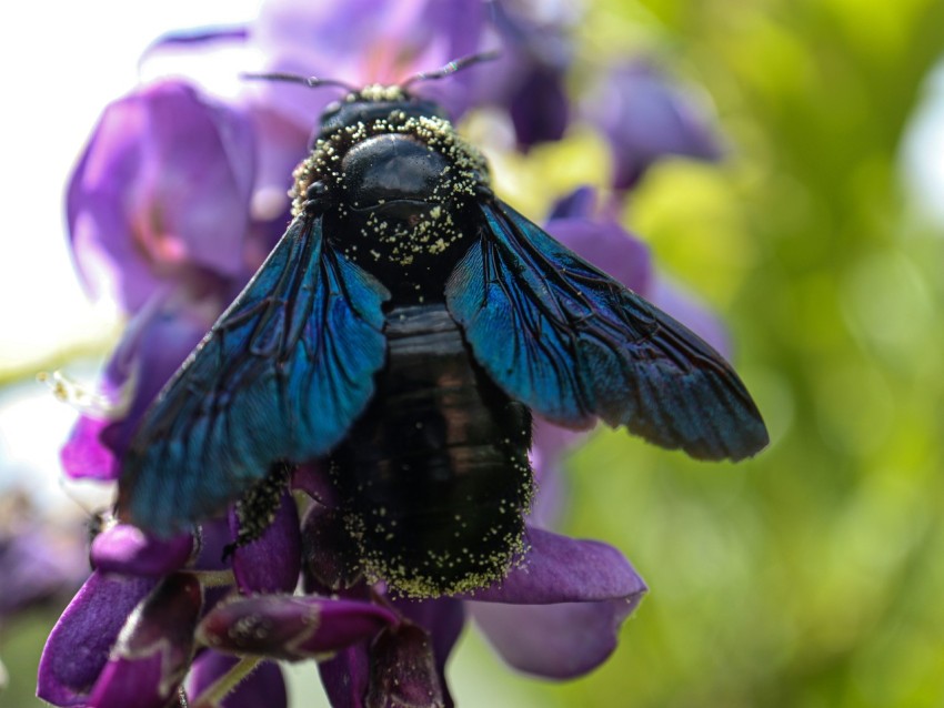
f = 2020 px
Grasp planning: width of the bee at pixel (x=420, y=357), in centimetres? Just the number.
2.6
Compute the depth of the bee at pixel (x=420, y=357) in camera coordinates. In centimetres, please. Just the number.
9.5
